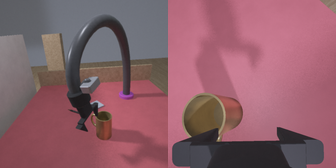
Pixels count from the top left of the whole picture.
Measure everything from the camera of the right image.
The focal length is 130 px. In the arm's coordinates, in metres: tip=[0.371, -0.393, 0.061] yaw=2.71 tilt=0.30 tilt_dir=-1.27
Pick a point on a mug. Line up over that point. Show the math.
Mug: pixel (211, 114)
Where the gripper would land: (257, 121)
Offset right in the picture: about -0.093 m
Offset up in the picture: about 0.016 m
Picture right, in the arm's axes = (cos(yaw), sin(yaw)) = (cos(2.71), sin(2.71)) = (-0.908, 0.418)
Picture up, in the arm's axes = (-sin(yaw), cos(yaw)) = (-0.418, -0.908)
Move = offset right * picture right + offset up * picture up = -0.093 * (-0.908, 0.418) + 0.016 * (-0.418, -0.908) = (0.078, -0.053) m
Goal = tip + move = (0.371, -0.393) + (0.078, -0.053) = (0.449, -0.446) m
Distance to move = sqrt(0.078^2 + (-0.053)^2) = 0.094 m
Lined up already (within 0.02 m)? 0.094 >= 0.02, so no
